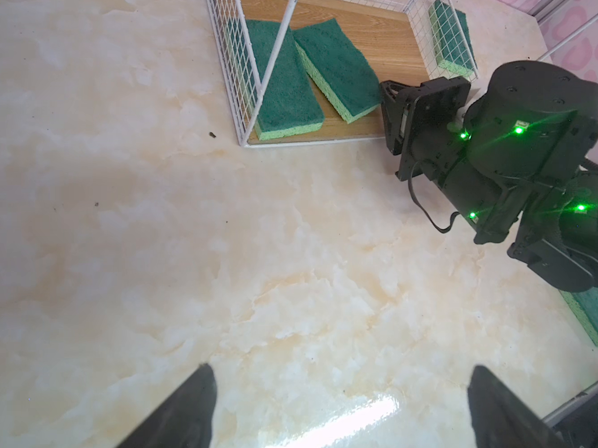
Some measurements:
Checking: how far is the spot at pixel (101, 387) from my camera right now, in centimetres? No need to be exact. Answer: 24 cm.
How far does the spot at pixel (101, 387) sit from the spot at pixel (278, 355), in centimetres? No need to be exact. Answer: 13 cm.
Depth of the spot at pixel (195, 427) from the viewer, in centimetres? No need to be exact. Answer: 9 cm.
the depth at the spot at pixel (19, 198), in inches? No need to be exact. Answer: 10 in.
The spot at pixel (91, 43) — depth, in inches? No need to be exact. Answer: 11 in.
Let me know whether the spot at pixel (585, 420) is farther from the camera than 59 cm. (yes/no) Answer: No.
